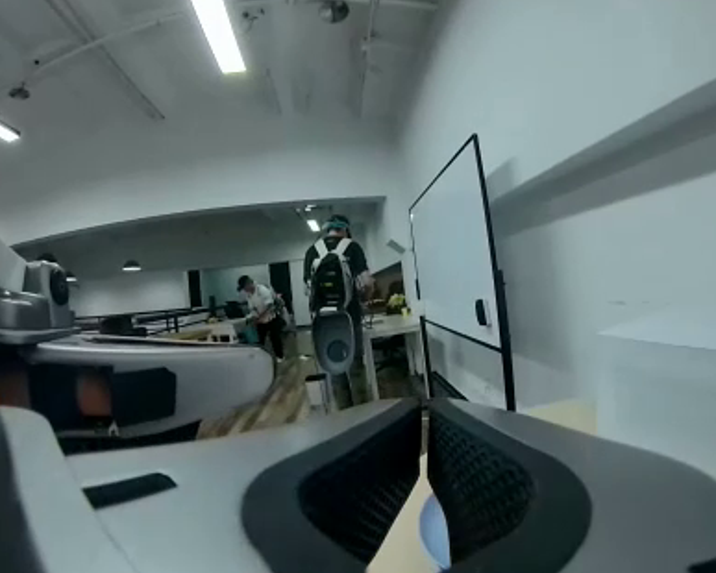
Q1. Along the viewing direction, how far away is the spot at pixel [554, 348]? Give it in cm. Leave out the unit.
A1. 102.3

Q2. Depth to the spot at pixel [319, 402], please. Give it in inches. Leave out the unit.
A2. 103.5

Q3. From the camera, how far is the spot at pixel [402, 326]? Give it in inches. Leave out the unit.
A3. 95.3

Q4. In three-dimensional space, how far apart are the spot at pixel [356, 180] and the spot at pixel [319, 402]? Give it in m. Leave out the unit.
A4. 2.304

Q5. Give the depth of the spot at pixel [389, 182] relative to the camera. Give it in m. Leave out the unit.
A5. 2.991

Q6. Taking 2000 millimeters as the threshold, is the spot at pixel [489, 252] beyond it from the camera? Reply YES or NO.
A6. NO

